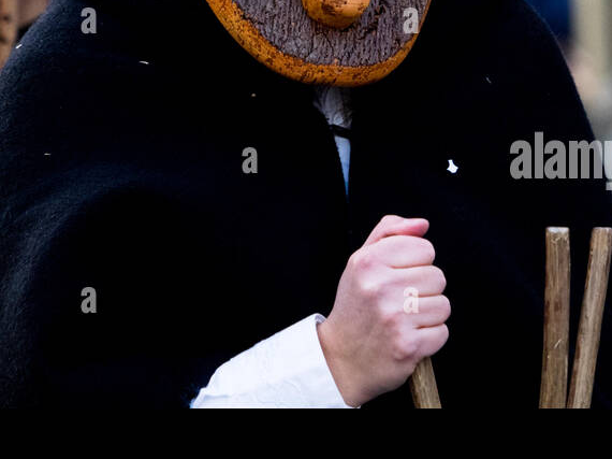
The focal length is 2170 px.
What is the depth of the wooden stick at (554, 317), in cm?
252.5
